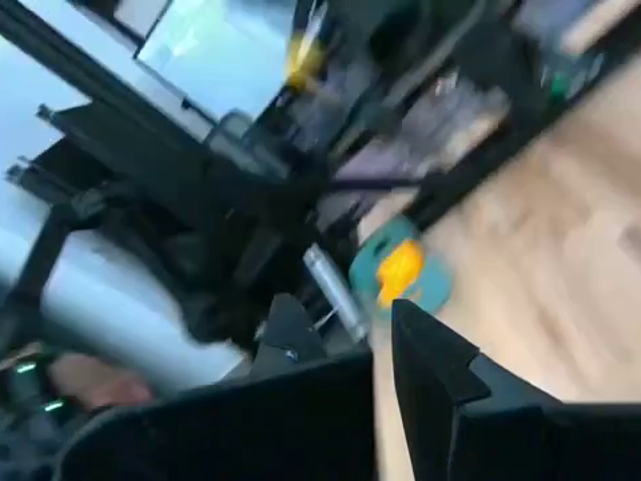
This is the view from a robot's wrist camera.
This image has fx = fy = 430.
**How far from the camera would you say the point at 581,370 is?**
about 33.3cm

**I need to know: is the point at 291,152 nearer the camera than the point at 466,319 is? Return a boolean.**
false

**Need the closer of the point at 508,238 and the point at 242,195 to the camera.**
the point at 508,238

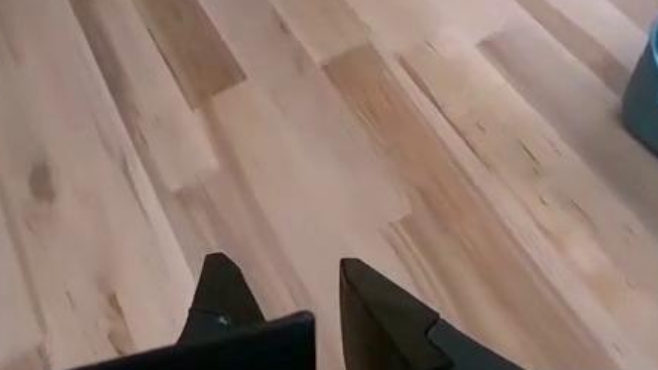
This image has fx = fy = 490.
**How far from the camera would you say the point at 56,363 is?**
about 26.1cm

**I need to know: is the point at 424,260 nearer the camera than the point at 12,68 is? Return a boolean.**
true

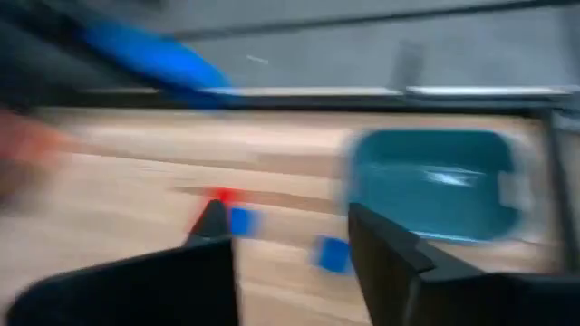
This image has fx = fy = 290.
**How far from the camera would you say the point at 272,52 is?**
about 185.3cm

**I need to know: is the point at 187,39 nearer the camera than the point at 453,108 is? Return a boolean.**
false

